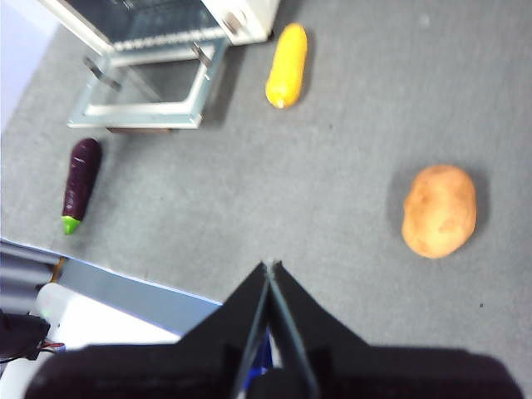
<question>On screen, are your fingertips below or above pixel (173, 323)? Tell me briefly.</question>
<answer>The fingertips appear above pixel (173, 323) in the photo.</answer>
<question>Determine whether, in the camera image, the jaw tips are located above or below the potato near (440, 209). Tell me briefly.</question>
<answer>In the camera image, the jaw tips are below the potato near (440, 209).</answer>
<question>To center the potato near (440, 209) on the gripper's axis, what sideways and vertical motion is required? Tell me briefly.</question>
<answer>Go 15.4 centimetres right and 6.1 centimetres down.</answer>
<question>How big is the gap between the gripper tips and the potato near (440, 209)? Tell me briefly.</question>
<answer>The potato near (440, 209) sits 25.9 centimetres from the gripper's fingertips.</answer>
